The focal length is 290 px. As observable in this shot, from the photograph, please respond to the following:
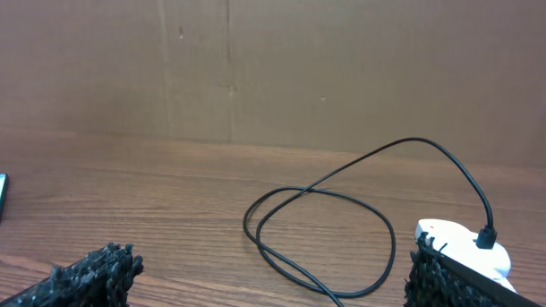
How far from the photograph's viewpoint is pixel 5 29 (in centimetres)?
62.5

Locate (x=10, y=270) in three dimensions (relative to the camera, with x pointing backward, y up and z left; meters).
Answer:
(-0.318, -0.129, 0.289)

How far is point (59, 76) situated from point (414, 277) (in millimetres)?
800

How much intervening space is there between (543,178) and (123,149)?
0.833 meters

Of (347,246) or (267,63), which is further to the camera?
(267,63)

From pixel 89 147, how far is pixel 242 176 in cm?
35.5

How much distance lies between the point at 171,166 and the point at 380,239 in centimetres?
38.5

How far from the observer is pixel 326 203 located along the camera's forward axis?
0.448 meters

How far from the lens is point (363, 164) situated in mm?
574

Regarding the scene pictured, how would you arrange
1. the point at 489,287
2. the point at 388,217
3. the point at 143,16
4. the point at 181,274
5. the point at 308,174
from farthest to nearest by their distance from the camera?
the point at 143,16 → the point at 308,174 → the point at 388,217 → the point at 181,274 → the point at 489,287

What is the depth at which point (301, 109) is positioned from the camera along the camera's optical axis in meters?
0.609

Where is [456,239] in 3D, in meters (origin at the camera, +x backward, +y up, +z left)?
(-0.299, -0.089, -0.190)

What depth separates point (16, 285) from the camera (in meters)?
0.302

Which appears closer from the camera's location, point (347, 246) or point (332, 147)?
point (347, 246)

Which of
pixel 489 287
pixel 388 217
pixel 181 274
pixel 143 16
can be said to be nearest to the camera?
pixel 489 287

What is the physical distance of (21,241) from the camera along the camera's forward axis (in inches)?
14.14

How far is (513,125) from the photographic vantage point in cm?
56.1

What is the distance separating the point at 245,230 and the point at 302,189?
137 mm

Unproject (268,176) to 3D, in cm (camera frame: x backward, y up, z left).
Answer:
(-52.1, -4.2, 0.9)

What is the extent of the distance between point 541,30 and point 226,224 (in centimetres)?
61.3

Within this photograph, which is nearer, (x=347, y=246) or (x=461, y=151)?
(x=347, y=246)

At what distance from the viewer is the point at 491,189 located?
19.67 inches

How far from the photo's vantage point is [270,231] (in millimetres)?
386
